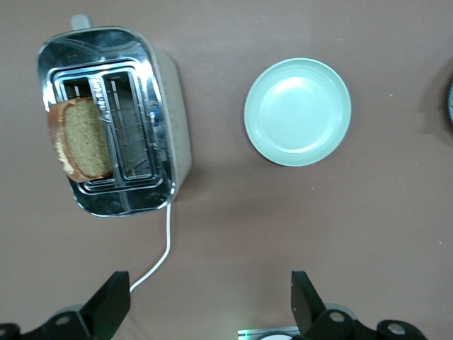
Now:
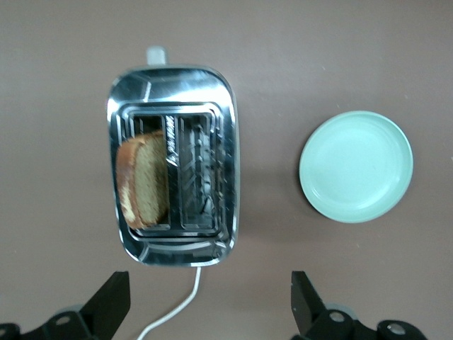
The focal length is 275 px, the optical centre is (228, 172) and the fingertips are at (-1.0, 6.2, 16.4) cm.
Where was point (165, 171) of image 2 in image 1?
[103, 130]
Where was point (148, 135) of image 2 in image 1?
[82, 98]
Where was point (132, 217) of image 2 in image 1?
[71, 170]
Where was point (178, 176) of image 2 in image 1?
[113, 131]
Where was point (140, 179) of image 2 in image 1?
[75, 136]
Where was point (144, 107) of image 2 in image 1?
[70, 71]
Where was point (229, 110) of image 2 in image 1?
[148, 64]
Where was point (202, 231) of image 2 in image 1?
[143, 180]
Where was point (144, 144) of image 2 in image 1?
[75, 105]
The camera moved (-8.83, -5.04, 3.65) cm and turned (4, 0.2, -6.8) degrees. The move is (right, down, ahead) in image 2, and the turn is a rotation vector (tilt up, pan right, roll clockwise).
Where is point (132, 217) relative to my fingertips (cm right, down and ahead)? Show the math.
Same point in image 1: (71, 170)
Lens distortion: small
Without the rotation = (71, 170) rotated by (-4, -0.2, 6.8) degrees = (70, 171)
Shift in x = 70 - 132 = -62 px
Pixels from centre = 70 - 228 = -158 px
Depth = (focal length * move right - pixels from centre * move ahead) / shift = (275 * (-8.83) - (-158) * 3.65) / (-62) = (-2428.25 - (-576.7)) / (-62) = -1851.55 / (-62) = 29.9 cm
Right of the camera = (x - centre x) * depth / focal length = (132 - 228) * 29.9 / 275 = -10.4 cm
Down from the camera = (y - centre y) * depth / focal length = (217 - 172) * 29.9 / 275 = 4.9 cm
Offset = (right, down, depth) - fingertips = (-10.4, 4.9, 29.9) - (-1.0, 6.2, 16.4) = (-9.4, -1.3, 13.5) cm
If I closed now, would that point be between the fingertips? no
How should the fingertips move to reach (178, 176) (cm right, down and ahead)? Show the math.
Same point in image 1: (113, 131)
Lens distortion: small
Without the rotation = (113, 131) rotated by (-4, -0.2, 6.8) degrees = (117, 137)
Shift in x = 117 - 178 = -61 px
Pixels from centre = 117 - 228 = -111 px
Depth = (focal length * move right - pixels from centre * move ahead) / shift = (275 * (-8.83) - (-111) * 3.65) / (-61) = (-2428.25 - (-405.15)) / (-61) = -2023.1 / (-61) = 33.2 cm
Right of the camera = (x - centre x) * depth / focal length = (178 - 228) * 33.2 / 275 = -6.0 cm
Down from the camera = (y - centre y) * depth / focal length = (176 - 172) * 33.2 / 275 = 0.5 cm
Offset = (right, down, depth) - fingertips = (-6.0, 0.5, 33.2) - (-1.0, 6.2, 16.4) = (-5.0, -5.7, 16.8) cm
If I closed now, would that point be between the fingertips? no
